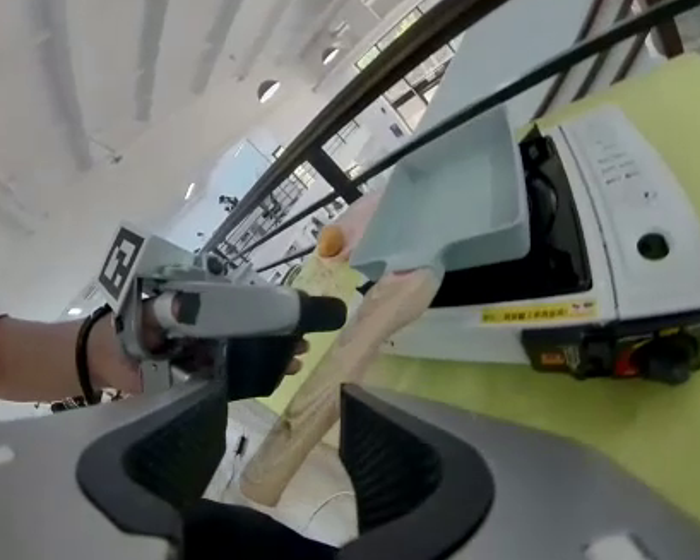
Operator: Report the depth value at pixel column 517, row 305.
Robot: Roughly 0.19 meters.
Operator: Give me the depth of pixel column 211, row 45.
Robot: About 2.90 meters from the camera.
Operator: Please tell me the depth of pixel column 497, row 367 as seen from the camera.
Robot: 0.23 meters.
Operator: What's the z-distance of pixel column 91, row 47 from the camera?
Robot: That's 1.25 meters.
